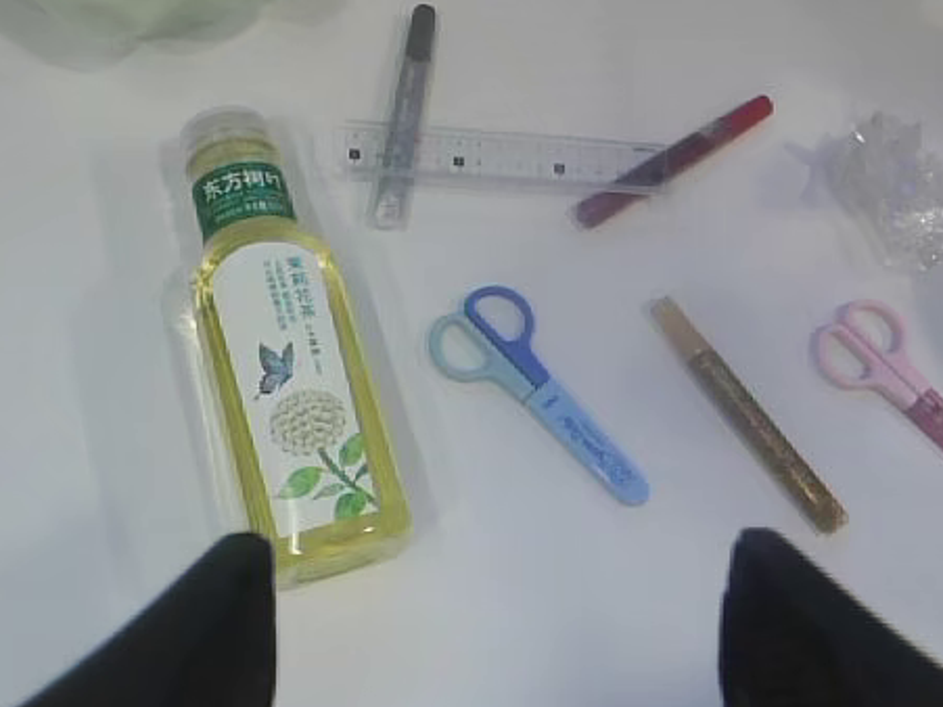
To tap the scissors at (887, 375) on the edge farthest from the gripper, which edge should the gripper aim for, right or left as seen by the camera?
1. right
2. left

1.

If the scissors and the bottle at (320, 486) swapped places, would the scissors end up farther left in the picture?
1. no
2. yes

2.

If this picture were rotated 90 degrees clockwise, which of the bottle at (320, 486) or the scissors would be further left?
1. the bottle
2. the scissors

1.

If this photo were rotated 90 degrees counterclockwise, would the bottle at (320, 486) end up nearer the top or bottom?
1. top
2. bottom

2.

